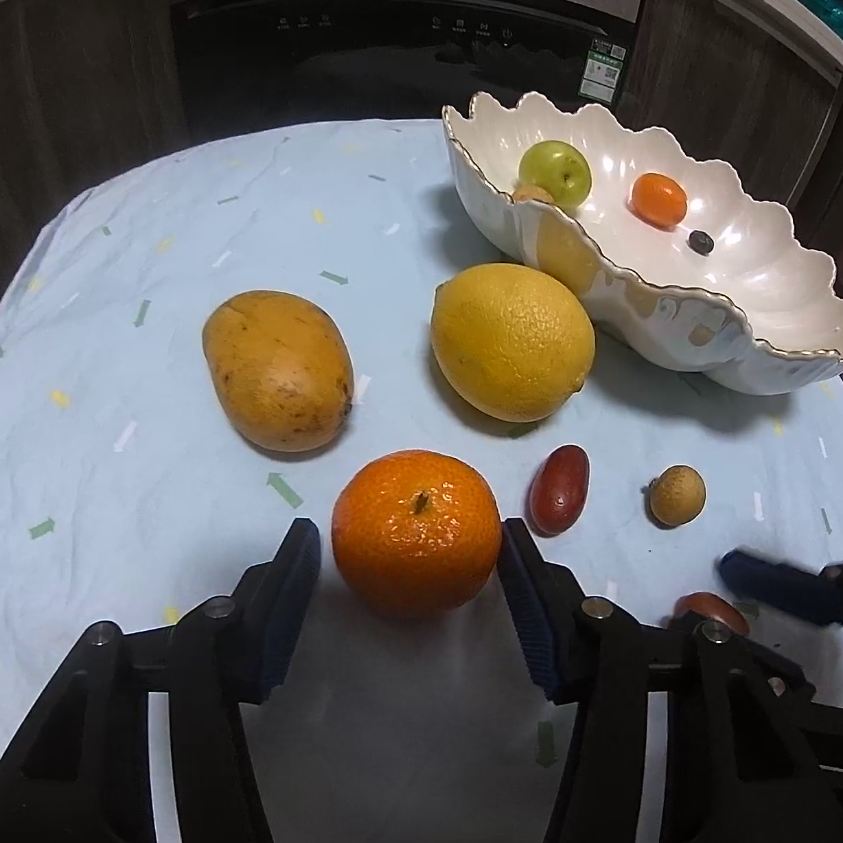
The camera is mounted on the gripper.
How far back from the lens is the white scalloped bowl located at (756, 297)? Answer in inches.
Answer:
8.4
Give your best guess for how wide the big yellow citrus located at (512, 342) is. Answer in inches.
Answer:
2.2
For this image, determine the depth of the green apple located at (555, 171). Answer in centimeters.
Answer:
21.1
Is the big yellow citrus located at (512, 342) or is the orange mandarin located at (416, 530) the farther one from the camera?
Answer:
big yellow citrus
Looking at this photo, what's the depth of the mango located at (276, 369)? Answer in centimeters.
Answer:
12.3
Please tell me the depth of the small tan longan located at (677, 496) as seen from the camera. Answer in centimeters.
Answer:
12.6
